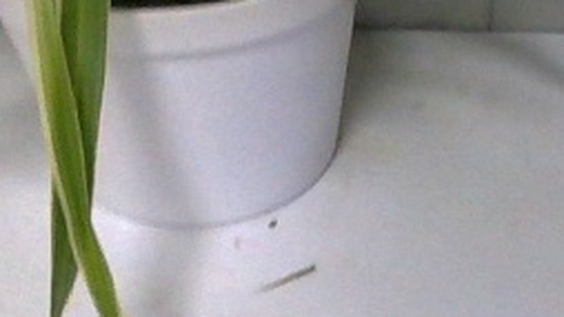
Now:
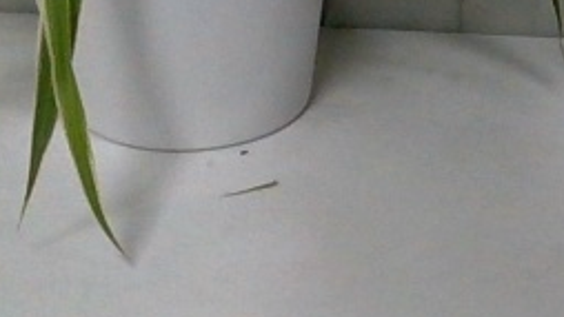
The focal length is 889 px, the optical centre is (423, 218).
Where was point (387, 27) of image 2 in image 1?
[410, 29]
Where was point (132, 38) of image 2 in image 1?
[144, 125]
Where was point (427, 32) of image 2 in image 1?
[454, 32]
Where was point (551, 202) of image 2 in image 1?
out of view
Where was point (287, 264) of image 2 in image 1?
out of view
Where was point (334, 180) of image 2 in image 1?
[376, 259]
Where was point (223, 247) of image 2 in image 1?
out of view
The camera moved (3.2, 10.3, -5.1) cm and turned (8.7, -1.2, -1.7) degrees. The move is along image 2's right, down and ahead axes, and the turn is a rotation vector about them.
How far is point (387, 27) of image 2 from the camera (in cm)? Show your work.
In image 1: (410, 29)
Lens distortion: small
With the camera's turn undone = (410, 29) rotated by (-8.7, 1.2, 1.7) degrees = (432, 167)
Disparity in y = 167 - 27 = 140 px
Pixels from centre = 167 - 218 = -51 px
Depth = (focal length * move down - pixels from centre * move ahead) / disparity = (889 * 10.3 - (-51) * (-5.1)) / 140 = (9156.7 - 260.1) / 140 = 8896.6 / 140 = 63.5 cm
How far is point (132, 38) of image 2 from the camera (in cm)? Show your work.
In image 1: (144, 125)
Lens distortion: small
With the camera's turn undone = (144, 125) rotated by (-8.7, 1.2, 1.7) degrees = (167, 253)
Disparity in y = 253 - 38 = 215 px
Pixels from centre = 253 - 218 = 35 px
Depth = (focal length * move down - pixels from centre * move ahead) / disparity = (889 * 10.3 - 35 * (-5.1)) / 215 = (9156.7 - (-178.5)) / 215 = 9335.2 / 215 = 43.4 cm
